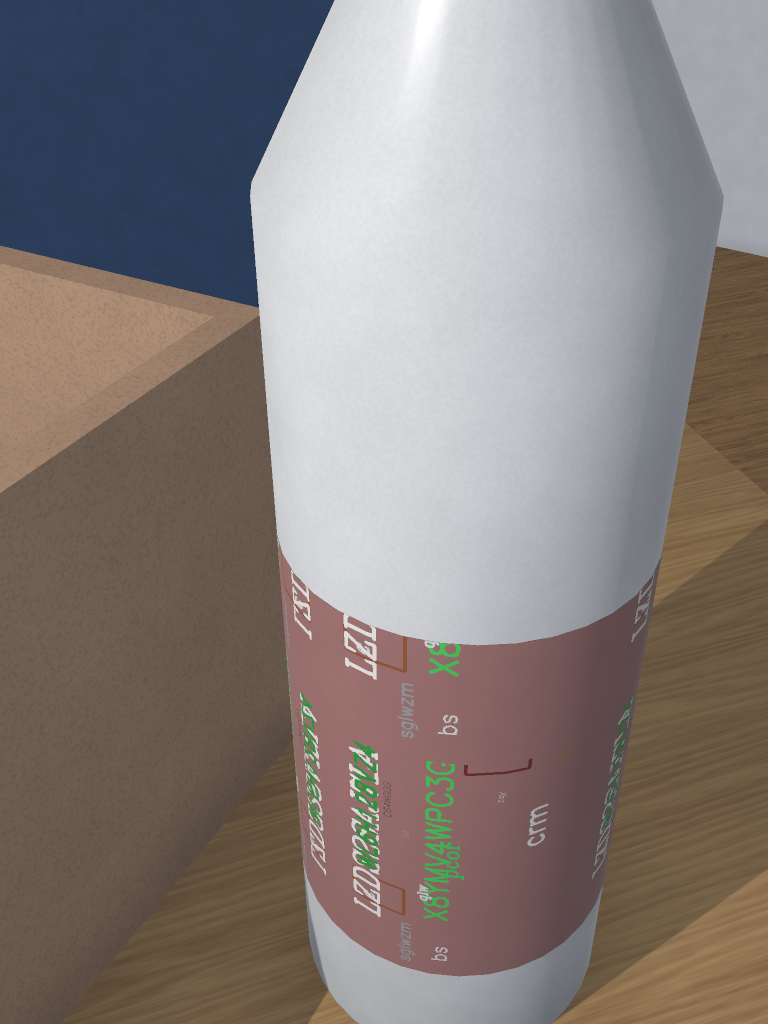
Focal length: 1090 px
[INFO] farther object (the point at (x=530, y=18) | the point at (x=51, y=282)): point at (x=51, y=282)
[INFO] nearer item, the point at (x=466, y=671) vs the point at (x=4, y=964): point at (x=466, y=671)
[INFO] est. distance the point at (x=4, y=964) to the point at (x=88, y=543) (centimetres): 11
